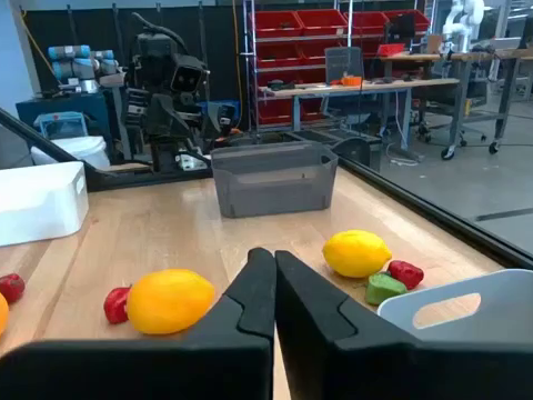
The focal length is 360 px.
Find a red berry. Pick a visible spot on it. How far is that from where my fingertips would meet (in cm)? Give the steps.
Where the fingertips would meet: at (278, 263), depth ≈ 10.9 cm
Red berry: at (116, 300), depth ≈ 35.2 cm
Forward = object depth − fingertip depth = 35.2 − 10.9 = 24.3 cm
Right of the fingertips ≈ -13.5 cm
Down from the fingertips ≈ 7.8 cm
Straight-line distance = √(forward² + right² + down²) = √(24.3² + (-13.5)² + 7.8²) = 28.9 cm
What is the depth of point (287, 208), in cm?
56.0
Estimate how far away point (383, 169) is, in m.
3.35
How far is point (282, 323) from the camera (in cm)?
9.0
